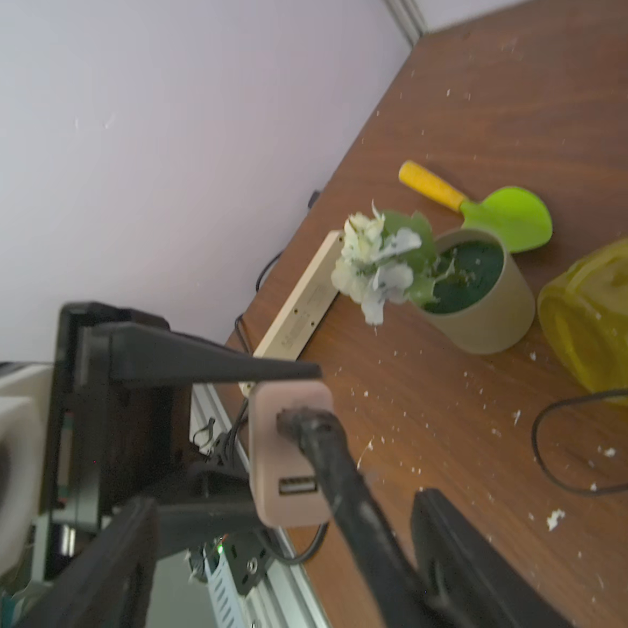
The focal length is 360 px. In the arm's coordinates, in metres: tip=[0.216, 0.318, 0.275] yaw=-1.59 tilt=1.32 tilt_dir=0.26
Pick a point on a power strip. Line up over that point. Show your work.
Power strip: pixel (311, 297)
Where the gripper would land: (577, 598)
Offset right in the picture ~ -0.150 m
Offset up in the picture ~ 0.310 m
Picture right, in the arm's axes = (cos(yaw), sin(yaw)) = (cos(-1.59), sin(-1.59)) = (-0.019, -1.000)
Picture up, in the arm's axes = (-sin(yaw), cos(yaw)) = (1.000, -0.019)
Move = offset right * picture right + offset up * picture up = -0.150 * (-0.019, -1.000) + 0.310 * (1.000, -0.019) = (0.313, 0.144) m
Target = tip + move = (0.216, 0.318) + (0.313, 0.144) = (0.529, 0.462) m
Length of the move = sqrt(0.313**2 + 0.144**2) = 0.345 m
Lined up already (within 0.02 m)? 0.345 >= 0.02, so no
